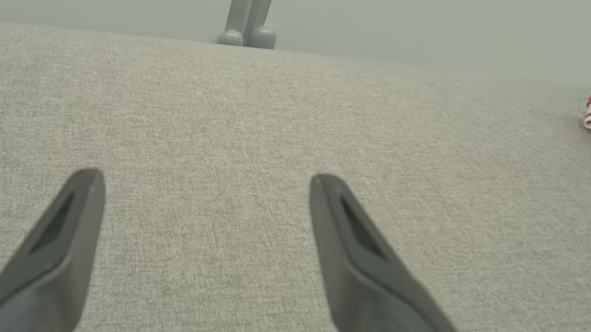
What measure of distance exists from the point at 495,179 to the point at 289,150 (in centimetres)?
13.3

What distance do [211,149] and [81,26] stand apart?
45.8 centimetres

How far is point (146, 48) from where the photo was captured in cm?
36.8

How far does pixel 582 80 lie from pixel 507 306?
0.952 metres

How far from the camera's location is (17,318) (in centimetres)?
6.4

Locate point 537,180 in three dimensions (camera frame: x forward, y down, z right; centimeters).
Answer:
(36.3, 0.9, 15.2)

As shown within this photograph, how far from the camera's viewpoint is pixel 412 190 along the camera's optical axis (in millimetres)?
308

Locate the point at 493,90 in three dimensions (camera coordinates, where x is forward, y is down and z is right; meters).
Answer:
(0.493, -0.067, 0.170)

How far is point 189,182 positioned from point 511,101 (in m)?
0.332

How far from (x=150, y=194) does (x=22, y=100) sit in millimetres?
100

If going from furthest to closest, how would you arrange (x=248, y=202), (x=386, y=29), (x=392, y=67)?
1. (x=386, y=29)
2. (x=392, y=67)
3. (x=248, y=202)

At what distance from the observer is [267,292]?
21.8 cm

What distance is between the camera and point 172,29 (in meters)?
0.688

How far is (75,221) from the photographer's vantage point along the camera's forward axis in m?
0.081

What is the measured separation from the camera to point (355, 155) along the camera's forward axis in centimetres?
31.9

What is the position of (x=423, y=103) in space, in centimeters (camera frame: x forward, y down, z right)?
(41.6, -4.8, 9.5)

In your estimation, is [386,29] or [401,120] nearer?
[401,120]

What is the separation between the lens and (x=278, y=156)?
11.55 inches

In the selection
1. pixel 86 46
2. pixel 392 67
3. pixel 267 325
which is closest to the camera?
pixel 267 325

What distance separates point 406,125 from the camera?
37.3cm

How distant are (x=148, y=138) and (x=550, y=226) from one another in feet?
0.765

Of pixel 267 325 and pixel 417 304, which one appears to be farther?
pixel 267 325

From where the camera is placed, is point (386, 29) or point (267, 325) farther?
point (386, 29)
